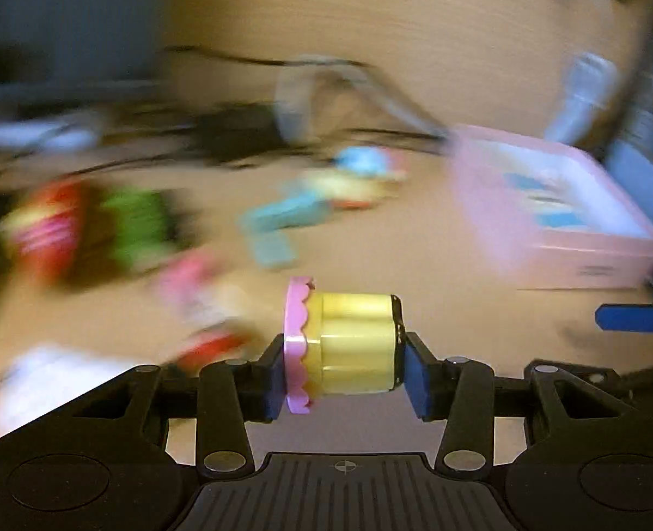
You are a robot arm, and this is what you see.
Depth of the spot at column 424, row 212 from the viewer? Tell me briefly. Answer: 384 millimetres, roughly.
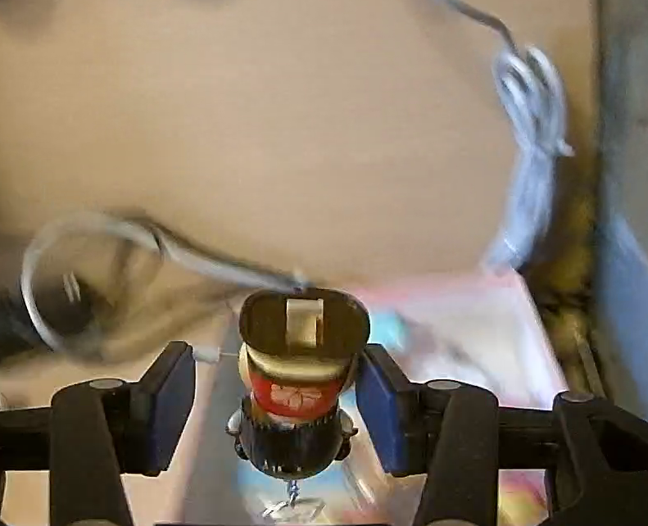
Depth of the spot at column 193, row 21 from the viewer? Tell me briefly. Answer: 395 millimetres, roughly.
